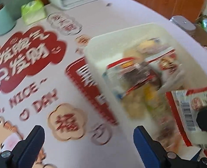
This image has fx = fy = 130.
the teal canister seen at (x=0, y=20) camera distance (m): 0.397
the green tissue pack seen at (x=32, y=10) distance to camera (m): 0.443
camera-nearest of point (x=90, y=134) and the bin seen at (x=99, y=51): point (x=90, y=134)
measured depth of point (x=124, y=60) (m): 0.302
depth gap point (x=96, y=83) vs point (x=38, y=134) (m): 0.237
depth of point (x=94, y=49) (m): 0.317
